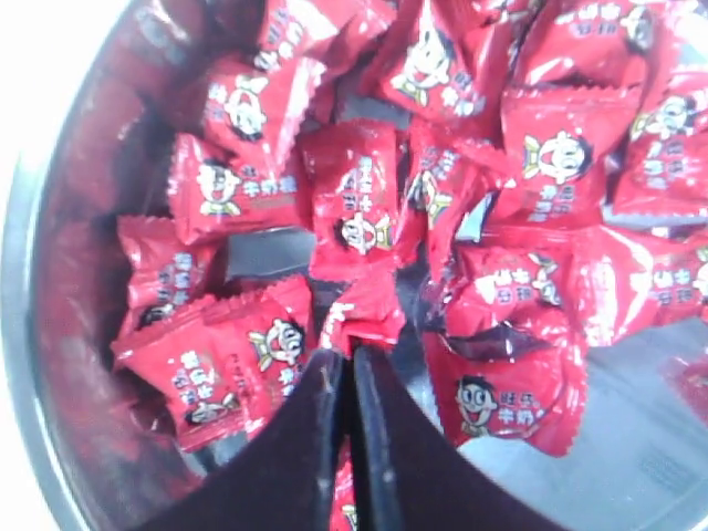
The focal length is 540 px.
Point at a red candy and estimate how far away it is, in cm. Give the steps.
Position in the image: (219, 194)
Opposite edges: (169, 191), (303, 171)
Size in pixels = √((303 - 169)² + (191 - 171)²) = 135 px
True size ≈ 3.6 cm
Depth = focal length · true size / size in pixels = 540 · 3.6 / 135 = 14.4 cm
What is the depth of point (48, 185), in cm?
13.0
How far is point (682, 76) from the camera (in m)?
0.131
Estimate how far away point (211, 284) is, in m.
0.158
